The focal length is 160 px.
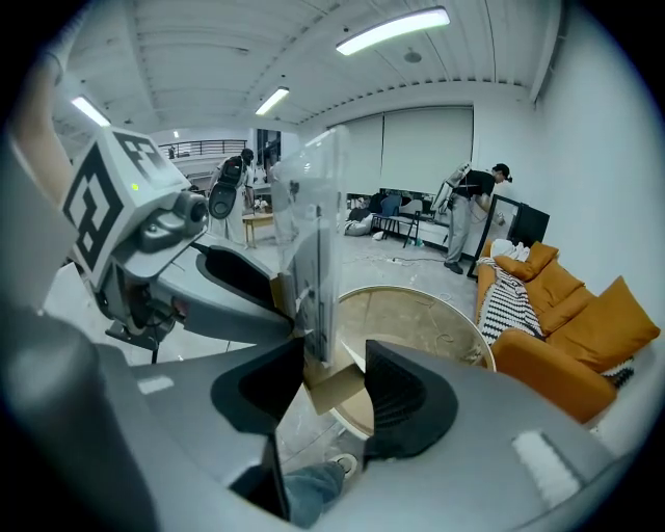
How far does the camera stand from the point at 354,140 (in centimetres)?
312.3

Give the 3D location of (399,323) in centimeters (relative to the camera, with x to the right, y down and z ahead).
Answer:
(31.5, 29.9, 70.4)

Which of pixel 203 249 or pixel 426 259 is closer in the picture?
pixel 203 249

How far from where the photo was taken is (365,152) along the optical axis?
10.008ft

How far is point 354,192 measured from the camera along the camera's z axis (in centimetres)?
362.1

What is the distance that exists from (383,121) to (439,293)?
3395 mm

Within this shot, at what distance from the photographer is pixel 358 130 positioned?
294.4 cm

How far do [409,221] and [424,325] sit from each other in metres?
2.190

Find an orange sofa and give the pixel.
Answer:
(582, 333)

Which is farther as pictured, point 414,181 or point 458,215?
point 414,181

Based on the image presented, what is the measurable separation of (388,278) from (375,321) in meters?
0.919

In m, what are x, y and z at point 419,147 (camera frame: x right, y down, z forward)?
(1.517, -2.084, 2.240)

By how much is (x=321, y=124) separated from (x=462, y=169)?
3.736 metres

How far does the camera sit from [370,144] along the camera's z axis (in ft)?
9.528

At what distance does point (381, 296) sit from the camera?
2.256ft

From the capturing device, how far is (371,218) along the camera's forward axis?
302.7cm

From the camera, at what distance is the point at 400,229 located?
287.3cm

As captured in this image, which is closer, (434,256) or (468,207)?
(468,207)
